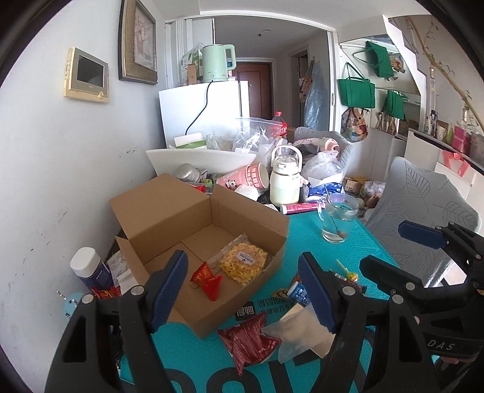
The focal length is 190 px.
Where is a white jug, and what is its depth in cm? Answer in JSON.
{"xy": [286, 180], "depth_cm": 53.2}
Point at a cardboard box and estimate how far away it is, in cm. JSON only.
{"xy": [163, 216], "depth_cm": 40.1}
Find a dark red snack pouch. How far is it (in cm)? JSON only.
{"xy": [249, 348], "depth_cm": 20.9}
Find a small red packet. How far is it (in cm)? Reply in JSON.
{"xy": [204, 277], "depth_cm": 32.4}
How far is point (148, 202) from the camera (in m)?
0.452
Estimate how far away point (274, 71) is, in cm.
303.6
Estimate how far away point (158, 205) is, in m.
0.441
